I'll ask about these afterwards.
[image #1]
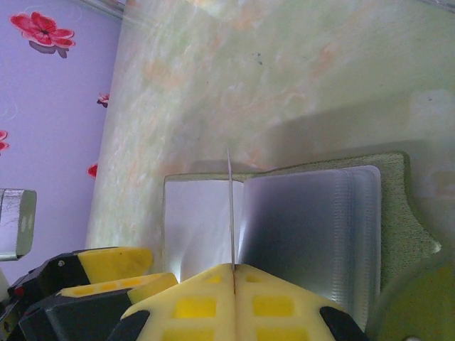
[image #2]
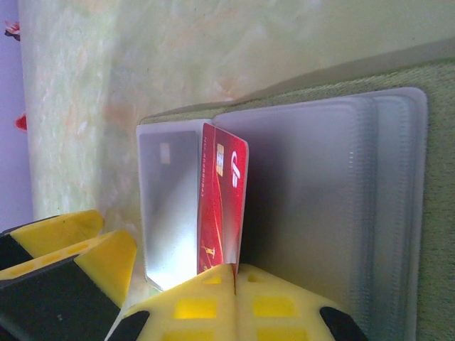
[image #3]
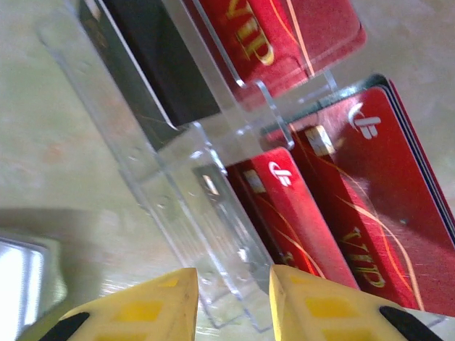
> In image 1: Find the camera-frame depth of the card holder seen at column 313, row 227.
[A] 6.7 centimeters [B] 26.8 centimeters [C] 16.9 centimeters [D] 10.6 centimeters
[D] 10.6 centimeters
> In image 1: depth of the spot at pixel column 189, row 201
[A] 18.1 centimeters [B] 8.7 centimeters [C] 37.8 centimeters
[A] 18.1 centimeters
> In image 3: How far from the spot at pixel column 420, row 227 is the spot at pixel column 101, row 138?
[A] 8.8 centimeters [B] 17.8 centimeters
[B] 17.8 centimeters
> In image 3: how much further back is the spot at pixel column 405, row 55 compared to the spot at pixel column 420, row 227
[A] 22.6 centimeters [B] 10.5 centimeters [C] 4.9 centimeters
[B] 10.5 centimeters
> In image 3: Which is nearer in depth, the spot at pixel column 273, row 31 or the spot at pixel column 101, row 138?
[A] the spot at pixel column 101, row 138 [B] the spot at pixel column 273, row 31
[B] the spot at pixel column 273, row 31
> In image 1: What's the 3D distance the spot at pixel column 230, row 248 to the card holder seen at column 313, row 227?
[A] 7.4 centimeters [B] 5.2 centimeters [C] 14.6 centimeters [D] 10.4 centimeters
[B] 5.2 centimeters
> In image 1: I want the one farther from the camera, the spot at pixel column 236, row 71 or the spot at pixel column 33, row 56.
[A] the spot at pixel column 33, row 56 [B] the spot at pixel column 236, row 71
[A] the spot at pixel column 33, row 56
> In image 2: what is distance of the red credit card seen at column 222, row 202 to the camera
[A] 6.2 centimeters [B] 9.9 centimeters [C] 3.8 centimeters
[B] 9.9 centimeters
